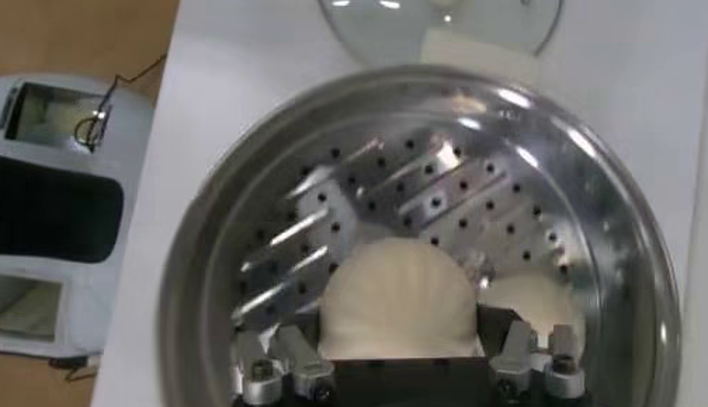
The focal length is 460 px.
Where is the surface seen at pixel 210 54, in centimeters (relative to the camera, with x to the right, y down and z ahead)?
(-14.9, -15.6, 50.1)

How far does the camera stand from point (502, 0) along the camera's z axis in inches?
20.40

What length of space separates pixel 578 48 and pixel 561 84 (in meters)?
0.05

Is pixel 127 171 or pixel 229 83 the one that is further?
pixel 127 171

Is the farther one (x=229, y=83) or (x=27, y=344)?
(x=27, y=344)

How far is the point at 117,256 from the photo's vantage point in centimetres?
96.0

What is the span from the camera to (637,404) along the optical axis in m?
0.26

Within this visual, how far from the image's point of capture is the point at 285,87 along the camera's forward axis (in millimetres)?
499

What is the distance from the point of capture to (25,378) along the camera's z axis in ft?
3.80

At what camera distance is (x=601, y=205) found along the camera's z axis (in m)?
0.29

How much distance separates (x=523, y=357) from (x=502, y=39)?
17.42 inches

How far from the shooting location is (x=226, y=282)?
0.32 m

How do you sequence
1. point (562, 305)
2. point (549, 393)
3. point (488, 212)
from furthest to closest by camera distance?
point (488, 212) > point (562, 305) > point (549, 393)

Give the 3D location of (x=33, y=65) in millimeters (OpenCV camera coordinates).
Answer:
(-813, -351, 1242)

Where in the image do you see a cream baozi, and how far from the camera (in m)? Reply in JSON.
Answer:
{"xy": [399, 294], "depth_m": 0.224}

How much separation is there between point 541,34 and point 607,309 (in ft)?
1.13

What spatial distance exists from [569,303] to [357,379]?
0.20 metres

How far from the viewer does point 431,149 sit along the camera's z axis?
339 millimetres
